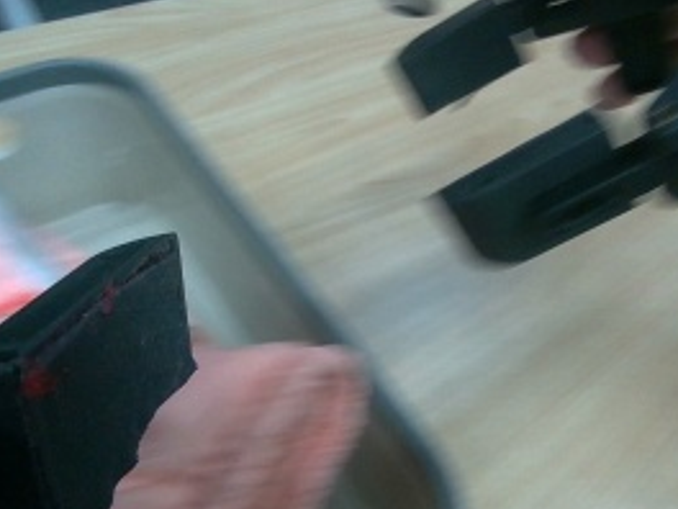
pixel column 312, row 453 distance from lens	17.5 cm
pixel column 160, row 327 observed depth	8.4 cm
nearer of pixel column 134, row 178 and pixel column 250, row 132	pixel column 134, row 178
nearer item, pixel column 42, row 505 vs pixel column 114, row 217	pixel column 42, row 505
